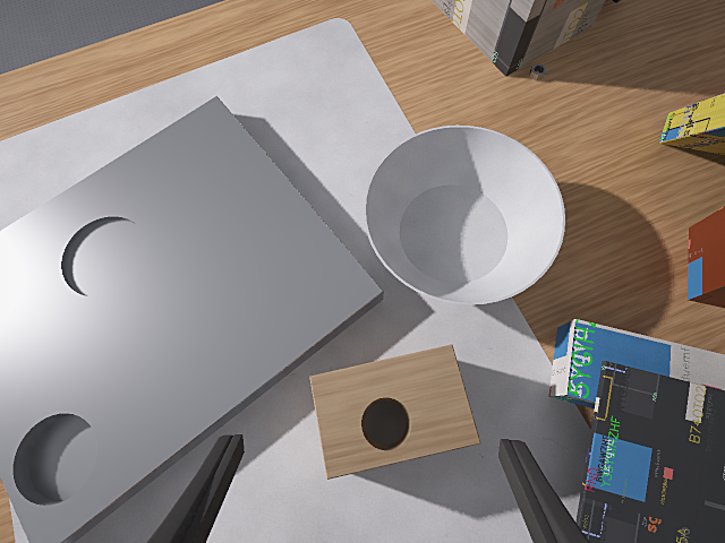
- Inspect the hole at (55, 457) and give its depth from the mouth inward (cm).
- 1.0 cm
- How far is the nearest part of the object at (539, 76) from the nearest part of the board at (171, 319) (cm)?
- 18.3 cm
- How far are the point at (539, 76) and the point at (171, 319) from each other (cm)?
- 28.6 cm
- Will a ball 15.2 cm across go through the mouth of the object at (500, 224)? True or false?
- False
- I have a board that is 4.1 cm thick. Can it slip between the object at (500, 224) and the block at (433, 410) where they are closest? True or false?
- False
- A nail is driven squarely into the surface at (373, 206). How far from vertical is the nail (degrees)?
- 64 degrees
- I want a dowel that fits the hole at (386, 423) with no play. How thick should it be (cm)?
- 2.2 cm
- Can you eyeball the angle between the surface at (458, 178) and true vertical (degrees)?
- 40 degrees
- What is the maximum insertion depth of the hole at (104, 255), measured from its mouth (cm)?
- 0.3 cm
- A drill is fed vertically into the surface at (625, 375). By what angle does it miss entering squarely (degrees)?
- 9 degrees
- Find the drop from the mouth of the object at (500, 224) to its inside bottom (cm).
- 3.1 cm
